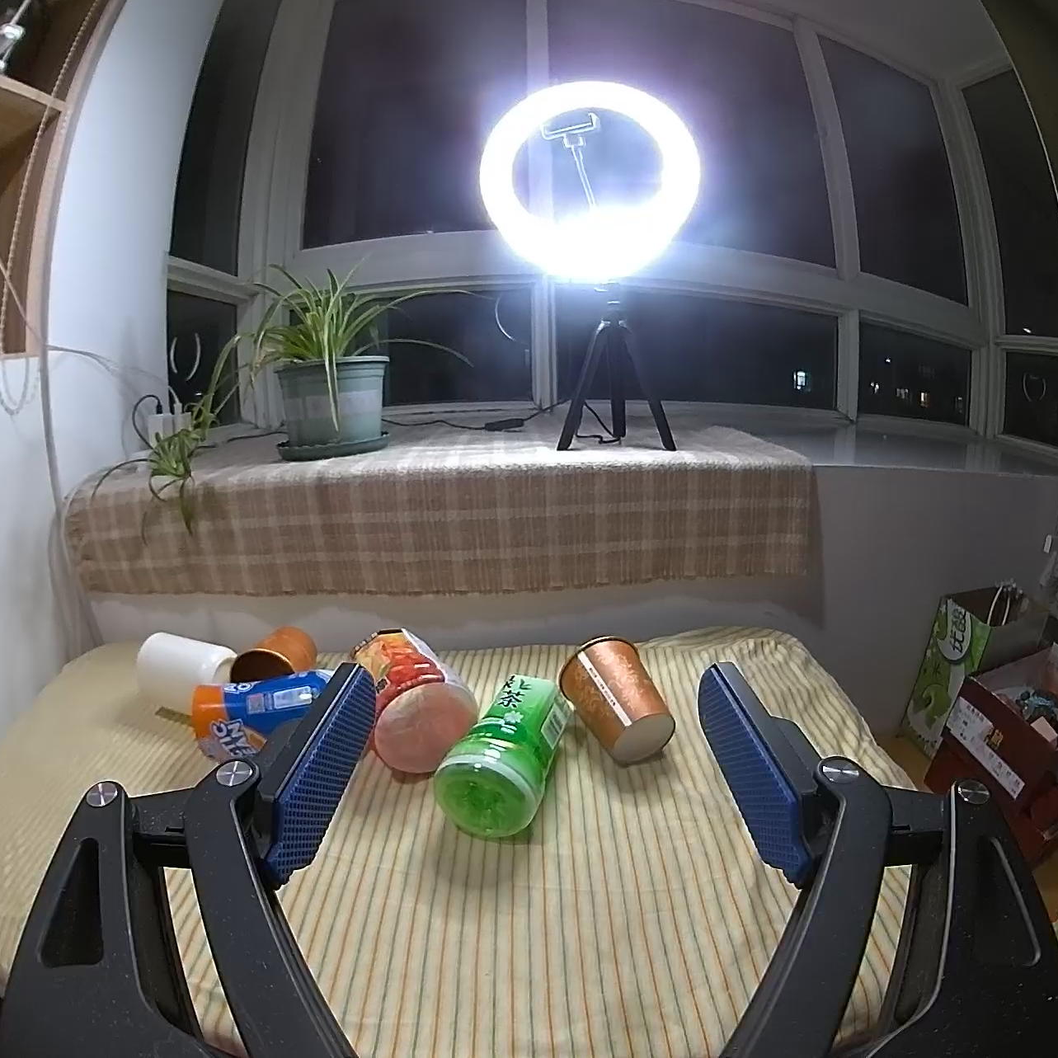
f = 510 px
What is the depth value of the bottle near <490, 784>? 264 millimetres
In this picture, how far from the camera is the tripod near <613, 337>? 529 millimetres
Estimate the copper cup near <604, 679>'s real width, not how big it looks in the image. 59 millimetres
